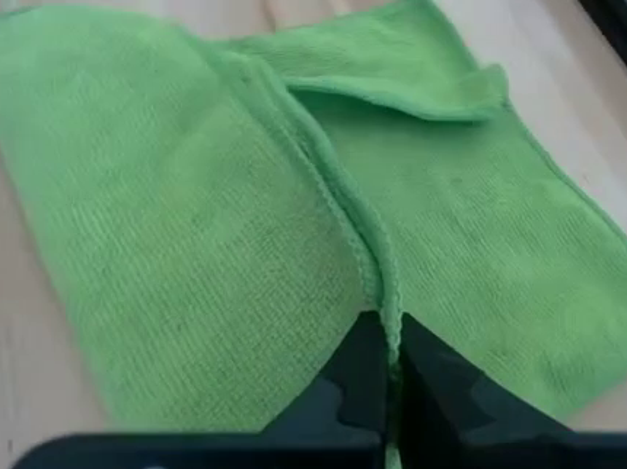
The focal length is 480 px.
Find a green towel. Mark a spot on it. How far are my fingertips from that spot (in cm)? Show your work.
Where the fingertips would meet: pixel (389, 343), depth ≈ 10.9 cm
Green towel: pixel (298, 176), depth ≈ 16.2 cm
Forward = object depth − fingertip depth = 16.2 − 10.9 = 5.3 cm
Right of the fingertips ≈ -2.6 cm
Down from the fingertips ≈ -4.8 cm
Straight-line distance = √(forward² + right² + down²) = √(5.3² + (-2.6)² + (-4.8)²) = 7.6 cm
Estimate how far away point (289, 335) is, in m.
0.15
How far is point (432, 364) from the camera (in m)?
0.08
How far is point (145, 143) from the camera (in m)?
0.17
